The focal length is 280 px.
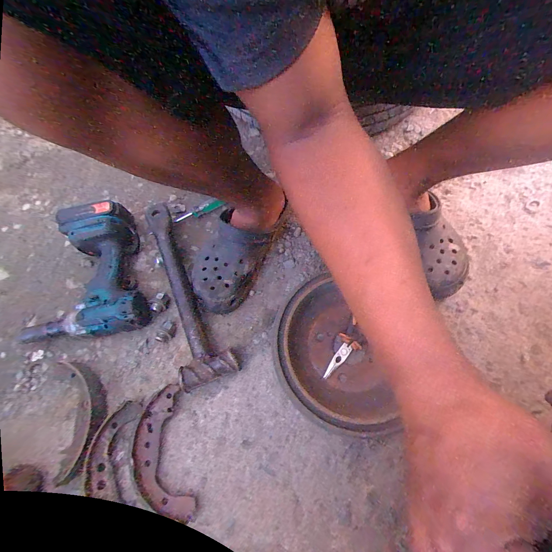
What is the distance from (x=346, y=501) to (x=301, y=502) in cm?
6.1

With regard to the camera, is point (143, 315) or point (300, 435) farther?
point (143, 315)

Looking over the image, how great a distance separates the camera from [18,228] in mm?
550

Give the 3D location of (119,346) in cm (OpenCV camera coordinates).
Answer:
(-27.5, 12.4, 49.8)

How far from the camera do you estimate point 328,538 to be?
37.8cm

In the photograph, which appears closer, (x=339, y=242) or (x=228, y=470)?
(x=339, y=242)

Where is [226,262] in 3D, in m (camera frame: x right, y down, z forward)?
(-0.086, -0.024, 0.488)

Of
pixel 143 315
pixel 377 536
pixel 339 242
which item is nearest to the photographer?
pixel 339 242

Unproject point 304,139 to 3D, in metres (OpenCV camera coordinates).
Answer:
(0.023, -0.109, 0.226)

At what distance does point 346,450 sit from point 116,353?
407 mm

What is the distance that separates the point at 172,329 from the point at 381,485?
395 mm

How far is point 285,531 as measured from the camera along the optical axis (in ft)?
1.251

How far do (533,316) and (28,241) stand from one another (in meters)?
1.002

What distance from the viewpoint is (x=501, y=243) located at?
1.700 feet

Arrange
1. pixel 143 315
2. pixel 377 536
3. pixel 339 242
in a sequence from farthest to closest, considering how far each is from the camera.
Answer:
pixel 143 315 → pixel 377 536 → pixel 339 242

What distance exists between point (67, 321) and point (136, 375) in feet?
0.483

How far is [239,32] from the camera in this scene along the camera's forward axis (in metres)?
0.187

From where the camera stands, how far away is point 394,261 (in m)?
0.196

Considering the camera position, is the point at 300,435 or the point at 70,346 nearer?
the point at 300,435

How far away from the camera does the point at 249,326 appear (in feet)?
1.633

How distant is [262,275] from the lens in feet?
1.731

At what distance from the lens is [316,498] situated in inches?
15.52

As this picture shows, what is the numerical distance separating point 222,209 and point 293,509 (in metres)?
0.519
